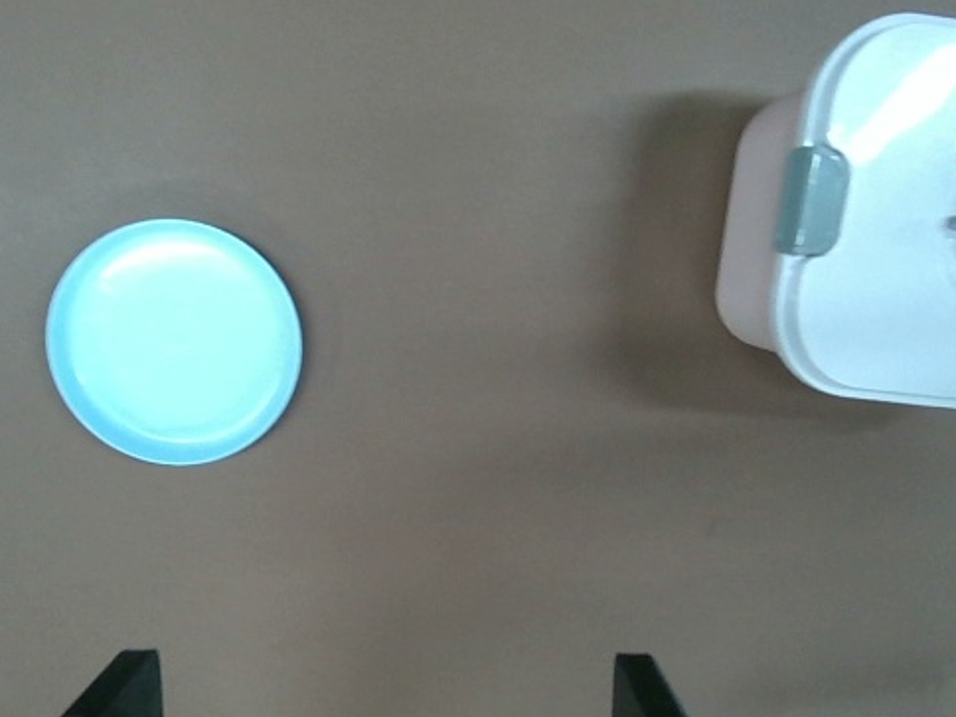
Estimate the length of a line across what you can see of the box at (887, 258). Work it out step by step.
Physical span ≈ 23.8 cm
Opposite edges: (887, 16), (887, 401)
Span in the image = 401 - 16 = 385 px
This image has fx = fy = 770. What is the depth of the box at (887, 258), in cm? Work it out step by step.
Distance from the camera = focal length * physical span / span in the image = 770 * 23.8 / 385 = 47.6 cm
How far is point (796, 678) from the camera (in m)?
0.71
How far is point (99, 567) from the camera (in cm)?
61.7
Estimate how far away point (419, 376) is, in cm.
61.8
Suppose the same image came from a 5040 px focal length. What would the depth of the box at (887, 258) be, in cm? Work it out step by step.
Distance from the camera = focal length * physical span / span in the image = 5040 * 23.8 / 385 = 311.6 cm
